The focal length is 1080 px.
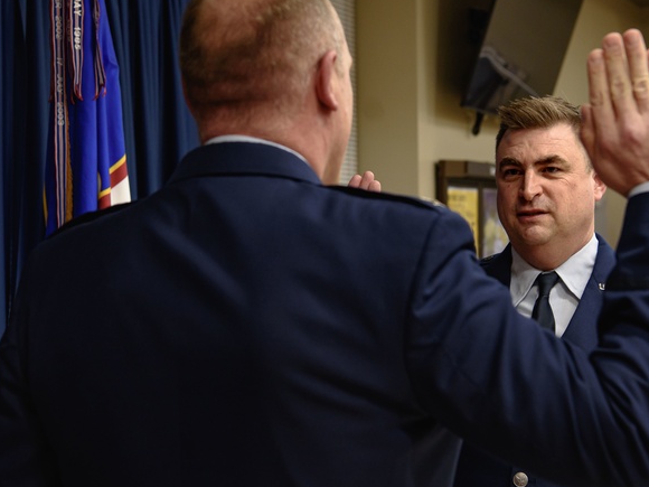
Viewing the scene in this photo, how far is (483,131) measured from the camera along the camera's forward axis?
5.92m

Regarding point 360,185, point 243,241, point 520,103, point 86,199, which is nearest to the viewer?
point 243,241

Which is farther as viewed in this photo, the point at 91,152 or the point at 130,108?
the point at 130,108

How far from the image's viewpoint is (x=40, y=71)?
325cm

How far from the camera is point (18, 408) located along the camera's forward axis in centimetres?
113

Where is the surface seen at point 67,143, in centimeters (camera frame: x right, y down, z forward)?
(-66, -26, 280)

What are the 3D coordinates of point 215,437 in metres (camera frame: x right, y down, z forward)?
(-0.10, 0.18, 1.01)

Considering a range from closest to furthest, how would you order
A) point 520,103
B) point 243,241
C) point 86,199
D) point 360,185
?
point 243,241
point 360,185
point 520,103
point 86,199

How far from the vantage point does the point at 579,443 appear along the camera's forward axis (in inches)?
36.2

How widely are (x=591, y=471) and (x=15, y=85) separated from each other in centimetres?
270

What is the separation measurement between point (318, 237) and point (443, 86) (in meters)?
4.49

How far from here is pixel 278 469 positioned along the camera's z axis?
3.26 ft

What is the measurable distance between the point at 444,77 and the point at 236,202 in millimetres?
4465

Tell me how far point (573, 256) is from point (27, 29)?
1994mm

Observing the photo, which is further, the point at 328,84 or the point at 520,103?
the point at 520,103

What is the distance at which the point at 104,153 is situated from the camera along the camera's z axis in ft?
9.50

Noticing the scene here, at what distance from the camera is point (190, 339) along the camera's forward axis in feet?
3.33

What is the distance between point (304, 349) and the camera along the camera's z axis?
0.98 metres

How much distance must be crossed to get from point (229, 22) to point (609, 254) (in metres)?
1.10

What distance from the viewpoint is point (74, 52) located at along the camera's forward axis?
264cm

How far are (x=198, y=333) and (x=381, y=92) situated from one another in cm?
436

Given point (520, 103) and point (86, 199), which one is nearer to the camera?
point (520, 103)

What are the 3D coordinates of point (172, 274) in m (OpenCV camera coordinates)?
(-0.14, 0.03, 1.04)
